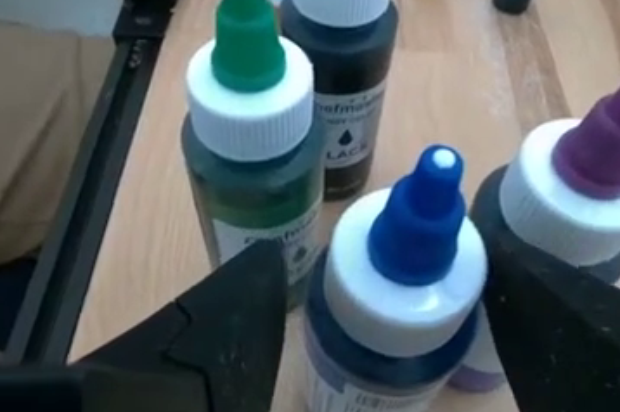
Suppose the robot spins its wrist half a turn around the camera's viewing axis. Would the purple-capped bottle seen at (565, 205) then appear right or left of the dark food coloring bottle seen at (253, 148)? left
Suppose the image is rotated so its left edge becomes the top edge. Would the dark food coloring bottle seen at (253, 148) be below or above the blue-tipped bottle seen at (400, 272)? above
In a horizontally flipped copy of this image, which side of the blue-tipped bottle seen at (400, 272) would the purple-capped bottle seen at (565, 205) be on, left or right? left
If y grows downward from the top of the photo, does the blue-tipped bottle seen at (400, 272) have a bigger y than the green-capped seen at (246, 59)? yes
